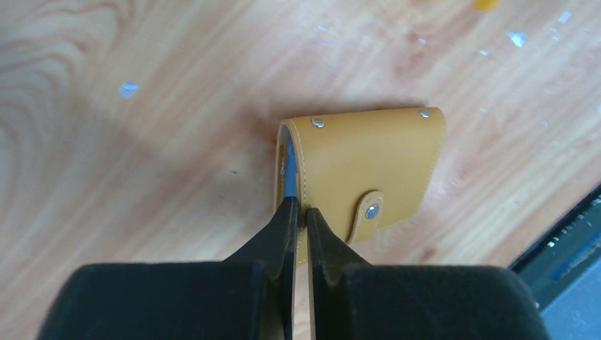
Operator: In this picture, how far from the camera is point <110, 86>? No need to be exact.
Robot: The depth is 13 cm.
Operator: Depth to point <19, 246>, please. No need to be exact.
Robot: 14 cm.
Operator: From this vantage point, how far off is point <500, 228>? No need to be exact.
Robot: Roughly 29 cm.
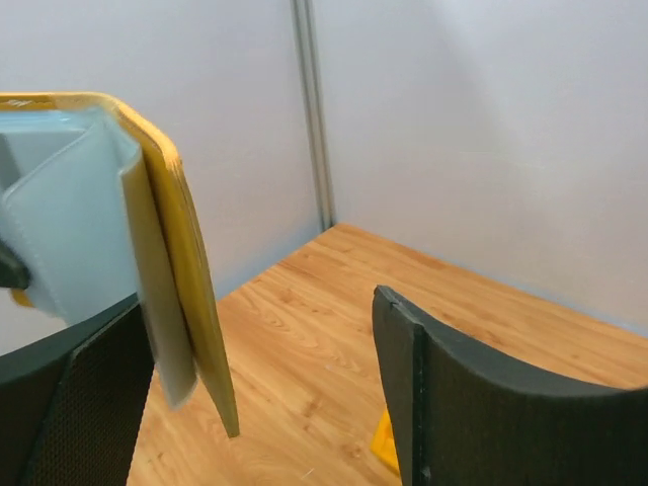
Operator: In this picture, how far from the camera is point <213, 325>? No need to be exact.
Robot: The depth is 12 cm.
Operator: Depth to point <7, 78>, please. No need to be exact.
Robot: 53 cm.
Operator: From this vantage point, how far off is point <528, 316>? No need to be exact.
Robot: Roughly 75 cm.
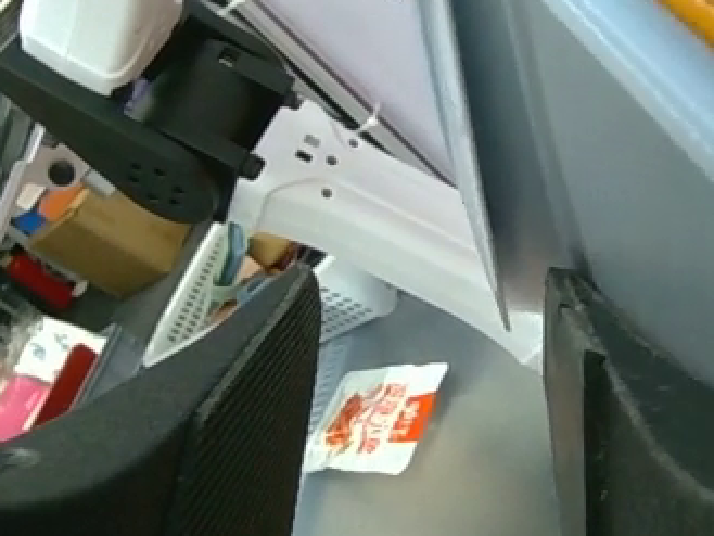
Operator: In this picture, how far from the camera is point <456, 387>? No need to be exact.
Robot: The depth is 80 cm.
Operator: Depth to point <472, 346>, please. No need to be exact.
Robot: 82 cm.
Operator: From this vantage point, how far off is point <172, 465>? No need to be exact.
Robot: Roughly 8 cm.
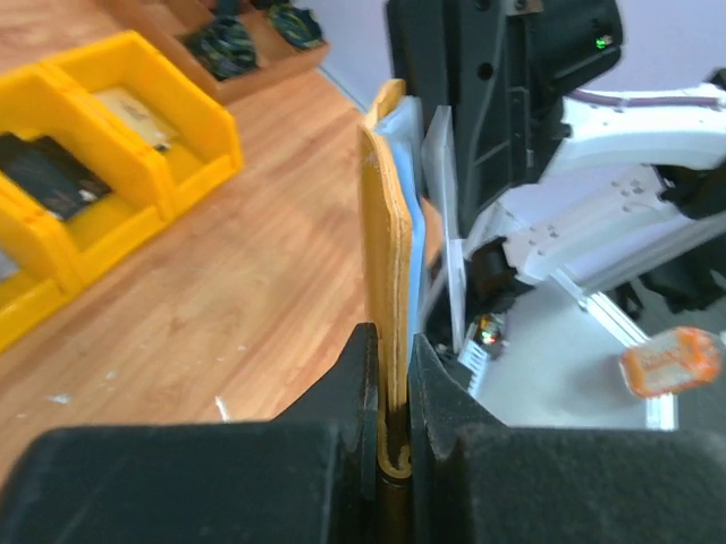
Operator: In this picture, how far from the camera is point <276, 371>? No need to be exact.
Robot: The depth is 54 cm.
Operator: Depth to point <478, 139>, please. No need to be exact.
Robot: 24 cm.
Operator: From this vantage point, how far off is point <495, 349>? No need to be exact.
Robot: Roughly 74 cm.
